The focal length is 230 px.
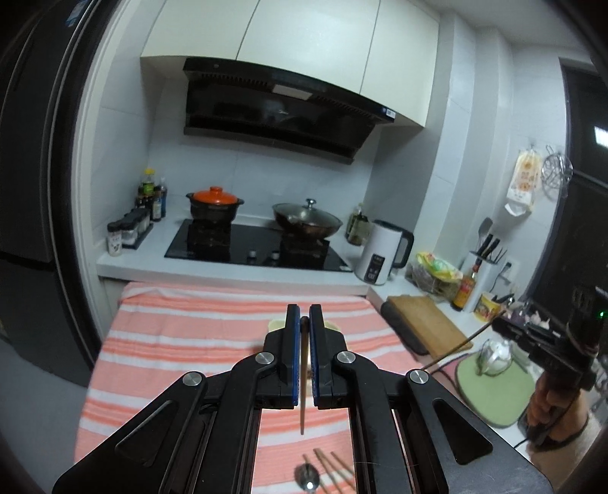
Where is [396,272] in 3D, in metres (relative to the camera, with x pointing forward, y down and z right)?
(1.061, 0.102, 0.455)

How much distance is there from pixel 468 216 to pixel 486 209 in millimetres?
117

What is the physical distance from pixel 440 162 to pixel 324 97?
22.97 inches

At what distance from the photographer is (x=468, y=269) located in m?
0.84

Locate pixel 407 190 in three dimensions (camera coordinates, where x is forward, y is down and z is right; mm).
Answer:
(1039, -299, 517)

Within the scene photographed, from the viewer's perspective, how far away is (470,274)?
0.81 meters

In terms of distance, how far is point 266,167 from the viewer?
1172mm

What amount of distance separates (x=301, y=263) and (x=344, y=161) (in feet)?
2.20

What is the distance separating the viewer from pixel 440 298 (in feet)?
2.98

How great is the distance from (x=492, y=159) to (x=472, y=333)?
76.6cm

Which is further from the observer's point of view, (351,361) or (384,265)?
(384,265)

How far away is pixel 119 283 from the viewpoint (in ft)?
2.05

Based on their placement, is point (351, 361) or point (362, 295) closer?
point (351, 361)

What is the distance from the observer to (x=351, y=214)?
1.42 metres

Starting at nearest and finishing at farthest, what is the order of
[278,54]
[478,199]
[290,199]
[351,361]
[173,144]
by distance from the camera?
[351,361]
[278,54]
[478,199]
[173,144]
[290,199]

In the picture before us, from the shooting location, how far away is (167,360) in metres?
0.43

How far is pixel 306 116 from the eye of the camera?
944mm

